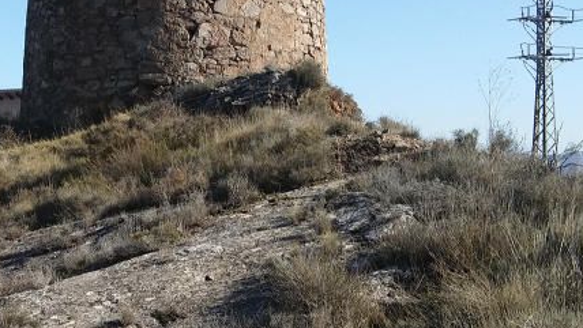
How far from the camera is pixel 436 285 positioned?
584cm

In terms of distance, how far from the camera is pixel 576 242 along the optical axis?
5.96m

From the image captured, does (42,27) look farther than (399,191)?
Yes

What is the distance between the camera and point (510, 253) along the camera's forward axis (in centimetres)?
591

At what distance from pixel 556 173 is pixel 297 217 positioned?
7.01 ft

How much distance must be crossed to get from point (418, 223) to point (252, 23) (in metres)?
7.66

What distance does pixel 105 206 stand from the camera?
971 cm

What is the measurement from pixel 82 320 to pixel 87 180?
4.70 m

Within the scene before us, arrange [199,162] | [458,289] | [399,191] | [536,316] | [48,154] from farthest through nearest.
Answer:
[48,154] → [199,162] → [399,191] → [458,289] → [536,316]

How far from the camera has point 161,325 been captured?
19.7ft

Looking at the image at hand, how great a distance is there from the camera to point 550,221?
651 cm

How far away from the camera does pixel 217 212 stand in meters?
8.83

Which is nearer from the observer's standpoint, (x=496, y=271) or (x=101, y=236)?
(x=496, y=271)

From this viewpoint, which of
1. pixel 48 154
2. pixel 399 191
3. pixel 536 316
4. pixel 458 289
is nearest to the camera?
pixel 536 316

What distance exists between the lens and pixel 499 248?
6.01m

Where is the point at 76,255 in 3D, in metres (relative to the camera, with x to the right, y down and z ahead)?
(-1.87, 0.80, 7.87)

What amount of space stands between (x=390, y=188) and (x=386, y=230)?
1.15m

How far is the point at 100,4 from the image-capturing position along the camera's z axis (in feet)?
44.5

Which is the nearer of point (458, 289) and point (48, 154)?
point (458, 289)

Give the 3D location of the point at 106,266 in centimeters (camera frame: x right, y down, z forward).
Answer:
(-157, 87, 770)

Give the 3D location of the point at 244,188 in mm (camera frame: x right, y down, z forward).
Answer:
(-476, 244, 9204)

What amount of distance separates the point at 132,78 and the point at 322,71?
9.07 ft

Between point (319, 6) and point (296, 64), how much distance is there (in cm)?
189
